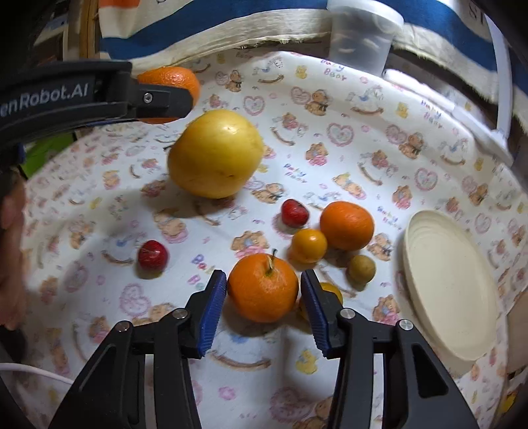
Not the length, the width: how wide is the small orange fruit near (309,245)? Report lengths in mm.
Just about 29mm.
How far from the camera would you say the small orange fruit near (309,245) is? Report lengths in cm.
15cm, roughly.
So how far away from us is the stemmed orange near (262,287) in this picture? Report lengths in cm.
The depth is 11cm.
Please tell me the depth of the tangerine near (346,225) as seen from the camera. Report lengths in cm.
Maybe 15cm.
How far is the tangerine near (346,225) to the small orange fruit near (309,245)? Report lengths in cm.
3cm
